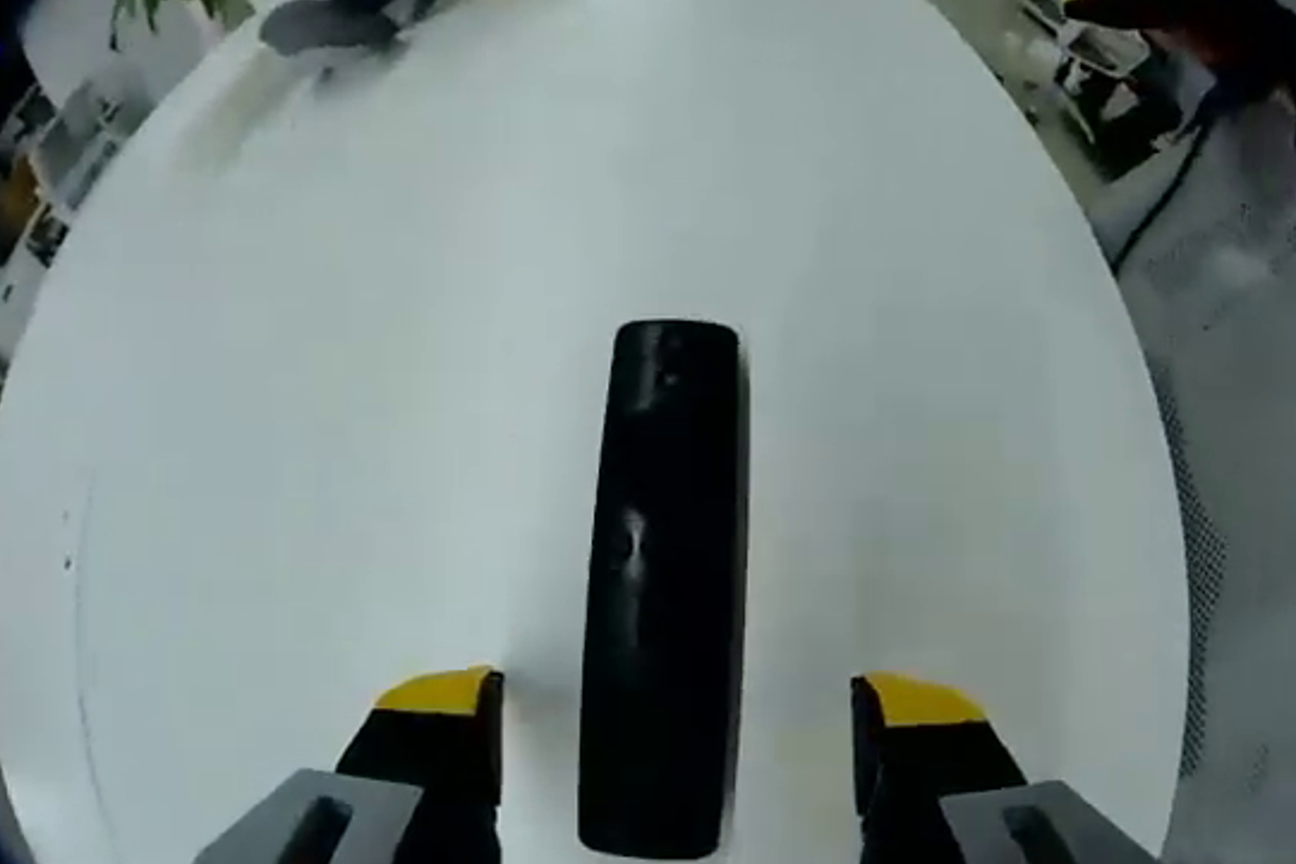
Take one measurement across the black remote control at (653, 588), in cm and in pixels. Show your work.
Physical span ≈ 3.9 cm
Edges: (591, 585), (744, 593)
Apparent span = √((744 − 591)² + (593 − 585)²) = 153 px
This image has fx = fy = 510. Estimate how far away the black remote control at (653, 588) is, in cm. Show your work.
Depth = focal length × physical span ÷ apparent span = 510 × 3.9 ÷ 153 = 13.0 cm
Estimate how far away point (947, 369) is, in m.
0.16
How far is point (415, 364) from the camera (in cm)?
15.9
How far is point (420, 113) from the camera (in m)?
0.21
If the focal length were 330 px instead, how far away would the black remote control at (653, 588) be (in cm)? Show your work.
Depth = focal length × physical span ÷ apparent span = 330 × 3.9 ÷ 153 = 8.4 cm
